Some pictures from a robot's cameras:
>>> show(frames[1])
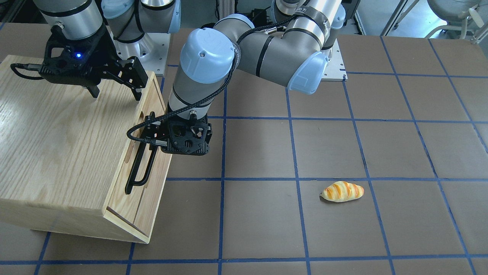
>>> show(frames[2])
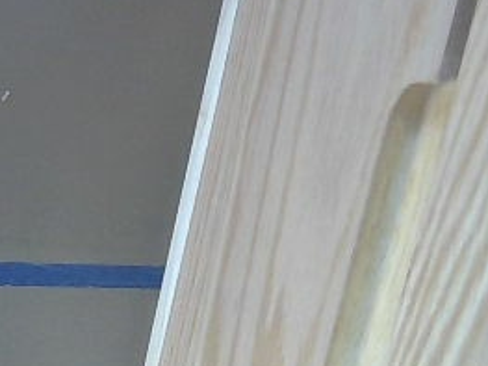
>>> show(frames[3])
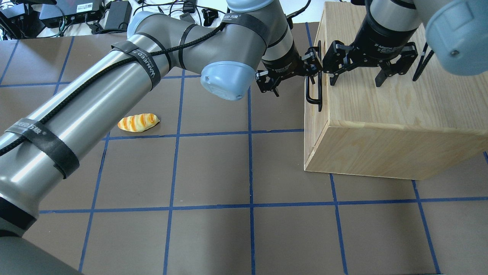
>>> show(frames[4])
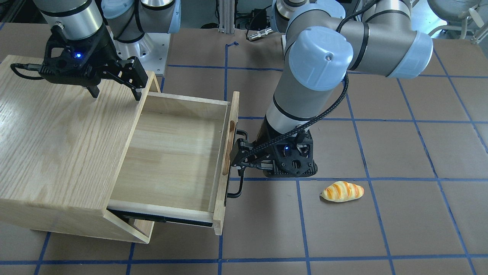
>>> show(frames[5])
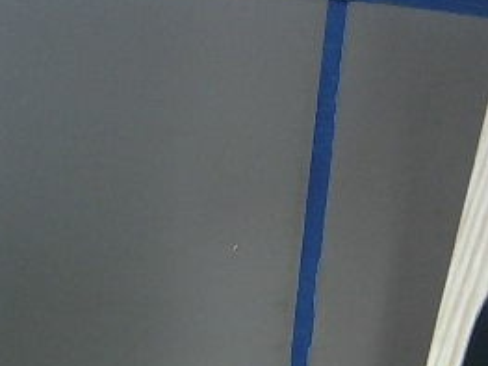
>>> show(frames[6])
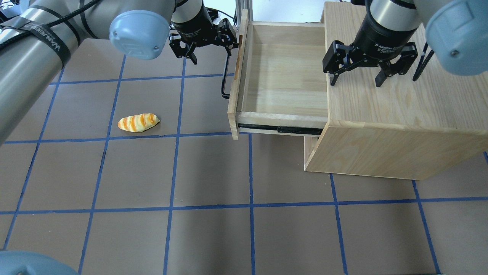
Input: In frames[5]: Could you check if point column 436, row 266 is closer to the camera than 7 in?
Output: no
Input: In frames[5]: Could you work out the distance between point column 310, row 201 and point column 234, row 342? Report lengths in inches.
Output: about 3 in
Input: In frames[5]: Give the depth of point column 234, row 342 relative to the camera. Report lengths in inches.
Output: about 16 in
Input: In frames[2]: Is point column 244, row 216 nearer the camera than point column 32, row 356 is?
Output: yes
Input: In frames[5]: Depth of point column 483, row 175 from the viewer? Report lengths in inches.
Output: about 10 in
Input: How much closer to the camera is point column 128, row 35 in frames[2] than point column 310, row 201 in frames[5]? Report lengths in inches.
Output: 2 in
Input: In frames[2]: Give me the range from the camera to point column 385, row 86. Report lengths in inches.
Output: about 9 in
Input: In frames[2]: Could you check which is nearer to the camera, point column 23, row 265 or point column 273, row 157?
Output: point column 273, row 157
